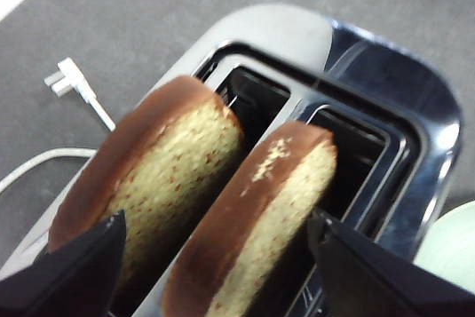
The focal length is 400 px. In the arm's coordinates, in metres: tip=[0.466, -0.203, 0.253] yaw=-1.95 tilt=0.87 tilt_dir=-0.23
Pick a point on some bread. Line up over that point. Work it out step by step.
Bread: pixel (260, 225)
Spot straight below the gripper: (223, 232)
Gap right in the picture: about 0.013 m
Gap up in the picture: about 0.003 m
Picture right, in the arm's axes = (cos(yaw), sin(yaw)) = (cos(-1.95), sin(-1.95)) = (-0.370, -0.929)
Picture up, in the arm's axes = (-sin(yaw), cos(yaw)) = (0.929, -0.370)
Move = gap right * picture right + gap up * picture up = 0.013 * (-0.370, -0.929) + 0.003 * (0.929, -0.370) = (-0.002, -0.013) m
Goal = tip + move = (0.466, -0.203) + (-0.002, -0.013) = (0.464, -0.216) m
Distance to move = sqrt((-0.002)^2 + (-0.013)^2) = 0.013 m
Lined up before moving (within 0.02 m)? 0.013 < 0.02, so yes
